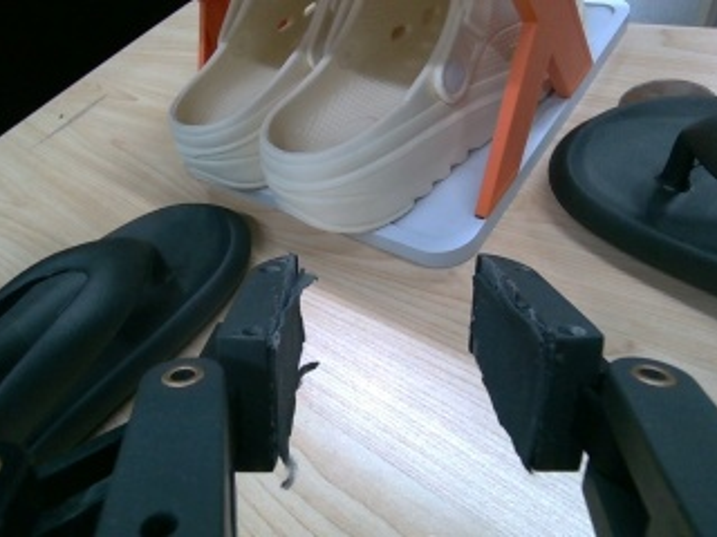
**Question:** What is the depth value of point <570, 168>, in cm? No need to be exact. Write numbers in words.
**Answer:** twenty-four centimetres

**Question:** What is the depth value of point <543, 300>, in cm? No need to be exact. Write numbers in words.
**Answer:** eight centimetres

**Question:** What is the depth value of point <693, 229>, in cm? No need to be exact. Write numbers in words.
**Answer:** twenty-one centimetres

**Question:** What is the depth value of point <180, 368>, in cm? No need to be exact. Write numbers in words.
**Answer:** seven centimetres

